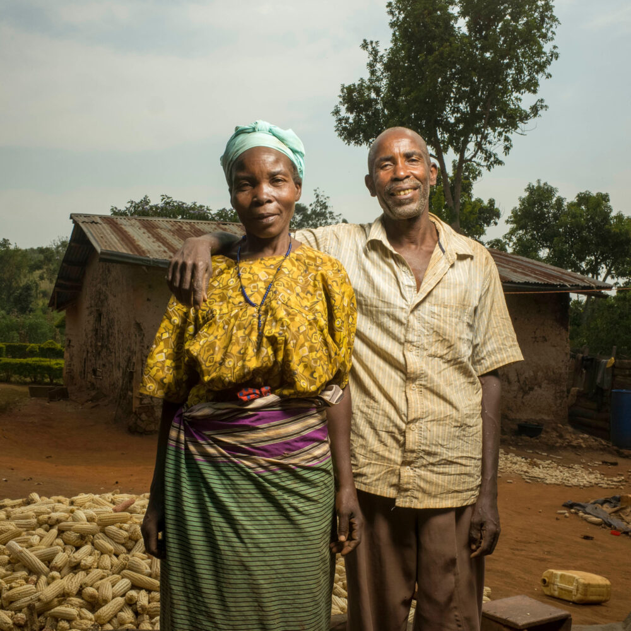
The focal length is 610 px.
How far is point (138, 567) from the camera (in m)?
3.34
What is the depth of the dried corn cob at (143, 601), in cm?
308.4
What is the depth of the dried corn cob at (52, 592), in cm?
309.0
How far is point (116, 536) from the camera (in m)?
3.56
